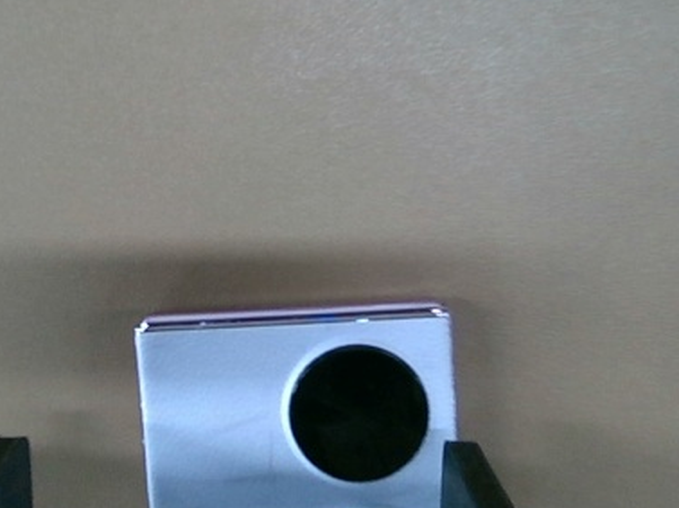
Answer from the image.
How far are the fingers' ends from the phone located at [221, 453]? The distance from the fingertips to the phone located at [221, 453] is 0.5 centimetres.
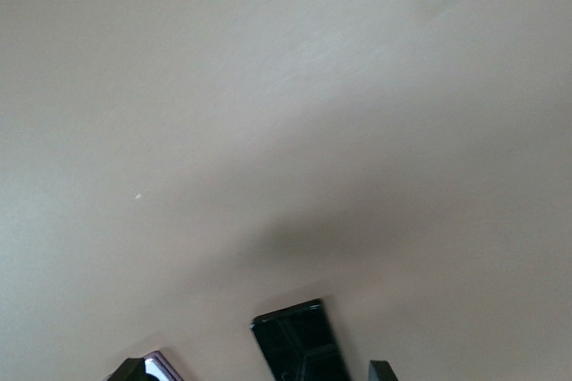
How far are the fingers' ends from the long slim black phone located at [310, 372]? The distance from the fingertips to the long slim black phone located at [310, 372] is 21.0 centimetres.
